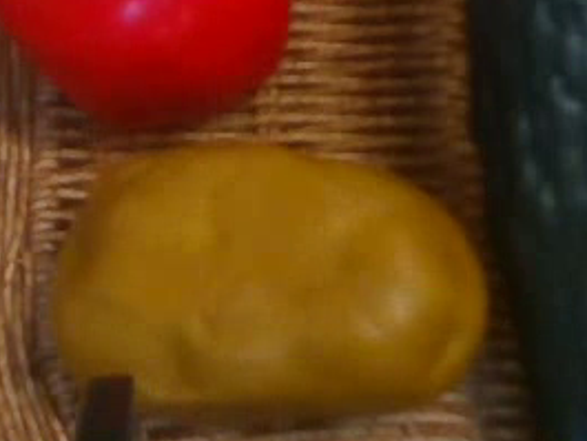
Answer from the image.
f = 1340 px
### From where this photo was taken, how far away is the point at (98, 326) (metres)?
0.273

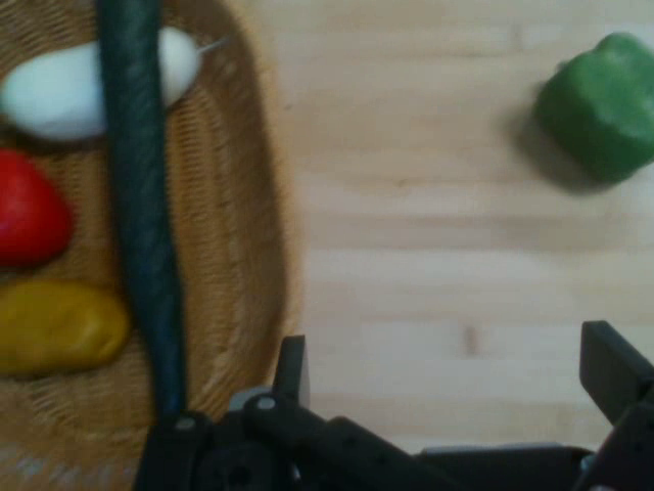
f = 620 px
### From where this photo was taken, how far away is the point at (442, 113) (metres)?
0.427

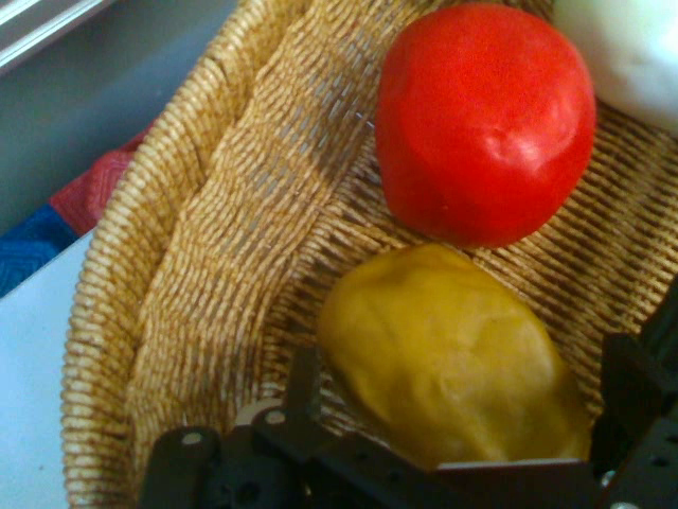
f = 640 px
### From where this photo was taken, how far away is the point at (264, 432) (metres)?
0.122

